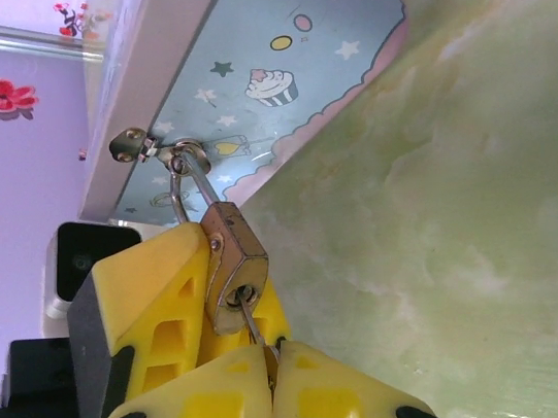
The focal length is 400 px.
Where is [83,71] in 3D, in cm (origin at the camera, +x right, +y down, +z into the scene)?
(-42.1, -29.6, 83.9)

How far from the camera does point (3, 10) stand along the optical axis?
707 mm

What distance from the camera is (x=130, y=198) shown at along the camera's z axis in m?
0.183

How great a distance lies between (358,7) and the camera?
0.114 m

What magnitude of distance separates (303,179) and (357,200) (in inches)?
1.56

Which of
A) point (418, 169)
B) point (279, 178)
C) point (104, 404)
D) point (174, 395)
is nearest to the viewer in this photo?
point (174, 395)

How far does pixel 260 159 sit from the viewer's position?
0.558ft

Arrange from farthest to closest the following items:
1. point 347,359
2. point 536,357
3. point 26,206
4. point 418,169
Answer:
point 26,206, point 347,359, point 418,169, point 536,357

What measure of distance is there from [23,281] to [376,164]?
2.442 ft

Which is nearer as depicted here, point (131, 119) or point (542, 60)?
point (542, 60)

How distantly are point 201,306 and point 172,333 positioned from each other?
0.011 m

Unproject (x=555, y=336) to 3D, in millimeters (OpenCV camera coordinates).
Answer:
(79, 36, 117)

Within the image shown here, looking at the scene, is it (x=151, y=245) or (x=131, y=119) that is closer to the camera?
(x=151, y=245)

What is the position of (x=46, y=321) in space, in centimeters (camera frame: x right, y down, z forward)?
(-10.7, 5.2, 17.9)

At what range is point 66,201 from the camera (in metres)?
0.768

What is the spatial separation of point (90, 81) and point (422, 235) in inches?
29.00

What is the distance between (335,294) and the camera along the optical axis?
0.194m

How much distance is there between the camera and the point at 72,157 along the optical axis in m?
0.792

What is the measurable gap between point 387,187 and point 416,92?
0.038 meters

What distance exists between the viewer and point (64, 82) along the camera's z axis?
0.813 metres

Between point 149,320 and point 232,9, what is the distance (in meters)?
0.087

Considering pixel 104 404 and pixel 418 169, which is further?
pixel 418 169

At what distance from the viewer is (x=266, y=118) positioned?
0.148 m
